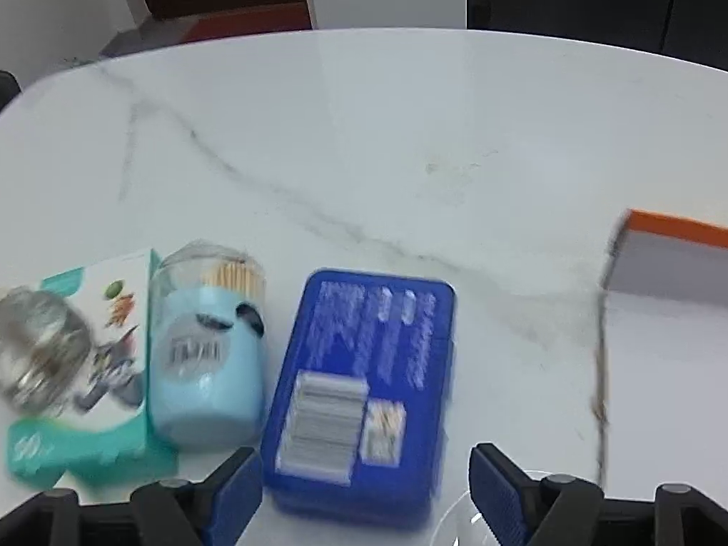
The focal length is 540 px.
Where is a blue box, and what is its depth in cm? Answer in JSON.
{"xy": [351, 439], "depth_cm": 16.9}
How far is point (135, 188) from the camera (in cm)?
29.8
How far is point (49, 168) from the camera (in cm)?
32.8
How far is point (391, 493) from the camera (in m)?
0.160
